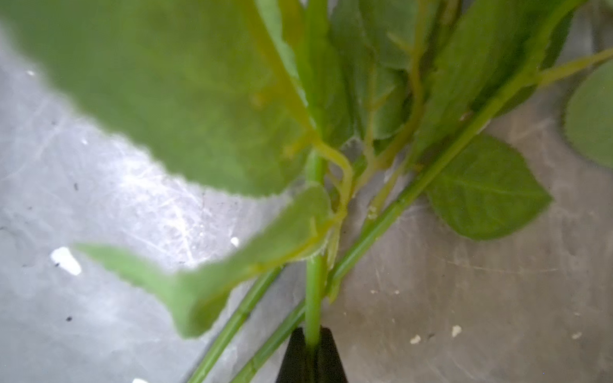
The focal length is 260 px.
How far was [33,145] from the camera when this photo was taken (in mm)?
79

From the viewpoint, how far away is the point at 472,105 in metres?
0.085

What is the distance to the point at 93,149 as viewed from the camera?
3.21 inches

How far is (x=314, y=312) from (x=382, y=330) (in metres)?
0.037

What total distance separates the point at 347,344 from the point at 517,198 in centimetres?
8.3

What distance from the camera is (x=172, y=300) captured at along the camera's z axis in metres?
0.093

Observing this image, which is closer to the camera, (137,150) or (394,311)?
(137,150)

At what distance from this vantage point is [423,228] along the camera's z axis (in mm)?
99

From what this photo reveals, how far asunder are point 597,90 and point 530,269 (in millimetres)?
65

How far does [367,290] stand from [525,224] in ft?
0.209

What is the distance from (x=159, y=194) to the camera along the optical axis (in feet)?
0.284

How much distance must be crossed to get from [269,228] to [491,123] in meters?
0.085

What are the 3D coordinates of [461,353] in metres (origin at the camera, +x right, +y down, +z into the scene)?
(0.068, 0.066, 0.115)

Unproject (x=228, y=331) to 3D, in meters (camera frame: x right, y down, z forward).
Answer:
(-0.029, 0.049, 0.099)

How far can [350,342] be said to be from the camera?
107 millimetres

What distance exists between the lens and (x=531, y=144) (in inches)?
3.80

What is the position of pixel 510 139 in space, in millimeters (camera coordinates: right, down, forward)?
(73, -18, 95)

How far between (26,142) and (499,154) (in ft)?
0.498

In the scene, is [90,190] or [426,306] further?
[426,306]

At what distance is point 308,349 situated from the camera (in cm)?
9.0

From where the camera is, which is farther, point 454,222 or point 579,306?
point 579,306
